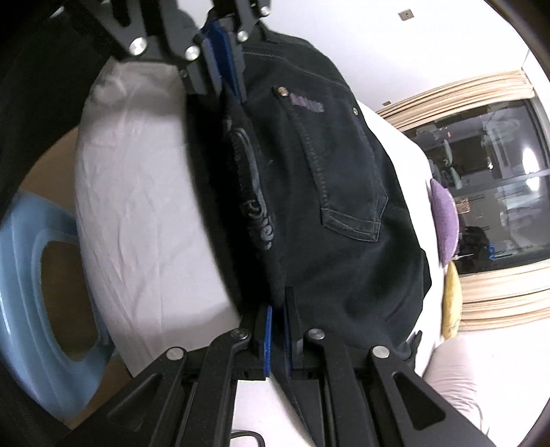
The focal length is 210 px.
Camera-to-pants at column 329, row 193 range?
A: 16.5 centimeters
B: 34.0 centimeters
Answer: A
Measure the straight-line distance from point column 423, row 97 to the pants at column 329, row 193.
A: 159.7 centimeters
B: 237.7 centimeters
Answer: B
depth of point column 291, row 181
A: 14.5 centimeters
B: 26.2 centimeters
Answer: A
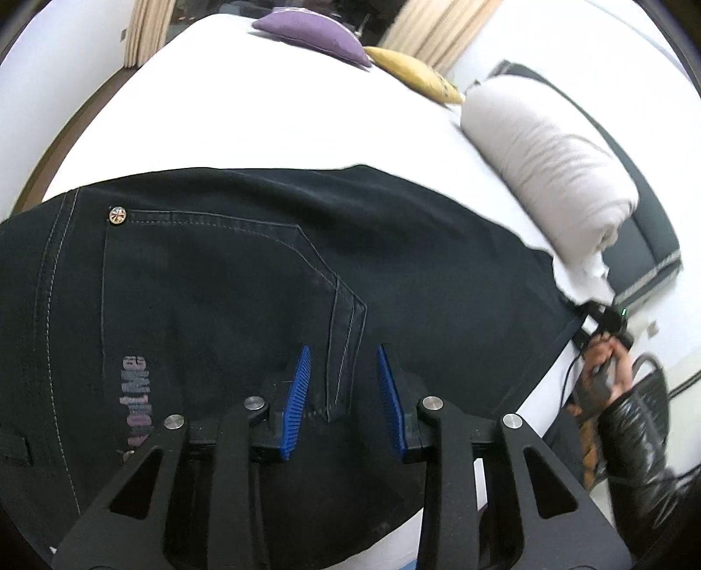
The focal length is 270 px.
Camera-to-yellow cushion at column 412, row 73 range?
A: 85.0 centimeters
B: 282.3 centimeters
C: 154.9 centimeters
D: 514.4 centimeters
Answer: A
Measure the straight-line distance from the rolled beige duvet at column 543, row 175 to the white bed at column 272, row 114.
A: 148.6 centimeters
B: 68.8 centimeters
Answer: B
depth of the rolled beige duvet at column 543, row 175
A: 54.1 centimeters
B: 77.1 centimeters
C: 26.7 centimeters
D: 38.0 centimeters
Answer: A
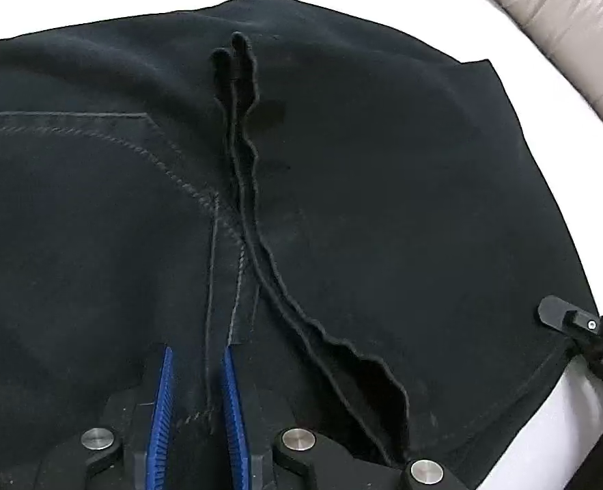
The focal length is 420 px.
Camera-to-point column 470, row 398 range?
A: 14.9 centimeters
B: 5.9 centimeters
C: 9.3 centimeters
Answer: A
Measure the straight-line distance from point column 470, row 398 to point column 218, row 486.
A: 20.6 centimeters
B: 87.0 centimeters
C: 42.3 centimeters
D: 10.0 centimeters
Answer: D
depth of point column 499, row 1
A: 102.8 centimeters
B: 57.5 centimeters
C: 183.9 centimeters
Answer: B
